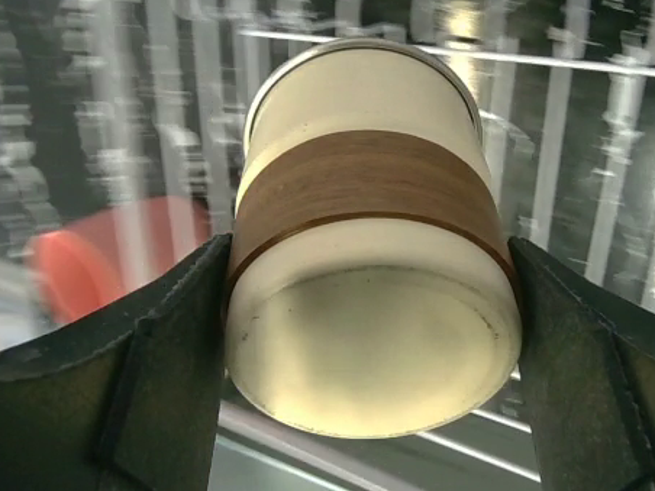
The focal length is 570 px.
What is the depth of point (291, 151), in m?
0.132
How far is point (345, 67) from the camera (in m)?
0.154
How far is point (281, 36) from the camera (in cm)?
36.2
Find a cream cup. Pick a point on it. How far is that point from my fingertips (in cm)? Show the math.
Where the fingertips would meet: at (374, 252), depth ~ 14.9 cm
Cream cup: at (373, 245), depth ~ 10.5 cm
Ahead = object depth - fingertip depth = 10.5 - 14.9 = -4.4 cm
Right of the fingertips ~ 0.0 cm
Down from the fingertips ~ -0.7 cm
Distance = sqrt(ahead**2 + right**2 + down**2) = sqrt((-4.4)**2 + 0.0**2 + (-0.7)**2) = 4.5 cm
